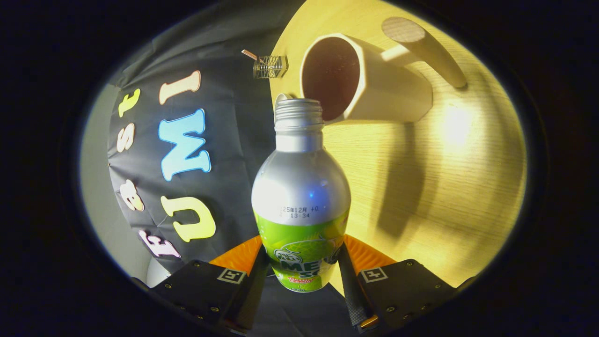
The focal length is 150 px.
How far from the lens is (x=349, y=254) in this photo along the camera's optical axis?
9.9cm

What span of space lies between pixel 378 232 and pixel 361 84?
0.895ft

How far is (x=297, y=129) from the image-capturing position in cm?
7.9

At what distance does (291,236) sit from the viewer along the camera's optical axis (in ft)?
0.269

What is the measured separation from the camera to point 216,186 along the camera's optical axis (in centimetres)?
66.9

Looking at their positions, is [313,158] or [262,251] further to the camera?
[262,251]

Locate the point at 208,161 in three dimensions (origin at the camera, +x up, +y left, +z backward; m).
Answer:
(0.072, 0.464, -0.642)

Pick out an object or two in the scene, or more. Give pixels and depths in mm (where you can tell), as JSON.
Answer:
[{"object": "cup", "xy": [365, 79], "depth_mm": 63}, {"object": "round wooden peg", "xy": [423, 49]}, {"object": "bottle", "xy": [301, 196], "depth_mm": 76}, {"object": "table", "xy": [421, 187], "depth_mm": 156}]

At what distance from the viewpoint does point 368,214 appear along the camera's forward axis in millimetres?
265

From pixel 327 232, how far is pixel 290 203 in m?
0.032

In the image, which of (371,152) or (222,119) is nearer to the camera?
(371,152)

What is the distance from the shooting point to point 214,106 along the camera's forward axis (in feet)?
1.978

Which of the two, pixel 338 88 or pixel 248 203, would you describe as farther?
pixel 248 203

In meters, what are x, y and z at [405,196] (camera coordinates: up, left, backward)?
(-0.036, -0.144, -0.183)

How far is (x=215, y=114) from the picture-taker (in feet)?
2.020

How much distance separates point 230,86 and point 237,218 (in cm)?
80.2

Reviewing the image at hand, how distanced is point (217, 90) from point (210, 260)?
45.31 inches

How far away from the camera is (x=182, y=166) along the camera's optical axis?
23.53 inches
